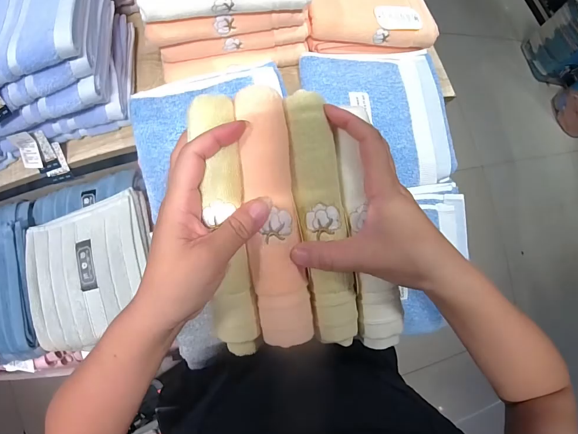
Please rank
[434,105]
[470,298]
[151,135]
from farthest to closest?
1. [434,105]
2. [151,135]
3. [470,298]

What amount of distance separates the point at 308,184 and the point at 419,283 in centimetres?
9.9

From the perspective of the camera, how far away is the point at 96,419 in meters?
0.228

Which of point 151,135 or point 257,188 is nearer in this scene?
point 257,188

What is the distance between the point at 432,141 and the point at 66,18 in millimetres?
434

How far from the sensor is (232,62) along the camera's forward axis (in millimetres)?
413

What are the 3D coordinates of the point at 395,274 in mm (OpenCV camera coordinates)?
(68, 36, 222)

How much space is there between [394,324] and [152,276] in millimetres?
173

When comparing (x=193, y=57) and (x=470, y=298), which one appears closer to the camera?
(x=470, y=298)

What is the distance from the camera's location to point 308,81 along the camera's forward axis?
410 millimetres

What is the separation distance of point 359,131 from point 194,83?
0.244m

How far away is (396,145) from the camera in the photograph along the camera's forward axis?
0.413 metres

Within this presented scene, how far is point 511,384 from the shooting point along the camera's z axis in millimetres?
248

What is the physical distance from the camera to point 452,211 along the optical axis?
1.390 feet

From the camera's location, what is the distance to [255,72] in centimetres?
40.8

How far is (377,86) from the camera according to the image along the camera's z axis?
418mm

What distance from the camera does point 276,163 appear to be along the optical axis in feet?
0.784

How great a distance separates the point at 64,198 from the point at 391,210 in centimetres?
44.8

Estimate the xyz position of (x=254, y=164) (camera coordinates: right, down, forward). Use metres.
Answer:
(-0.023, -0.035, 0.239)

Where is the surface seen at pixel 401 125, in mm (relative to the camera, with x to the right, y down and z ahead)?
(137, -113, 416)

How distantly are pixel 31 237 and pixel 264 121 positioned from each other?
14.81 inches

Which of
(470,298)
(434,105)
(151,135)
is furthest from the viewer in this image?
(434,105)

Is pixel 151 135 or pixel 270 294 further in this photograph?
pixel 151 135
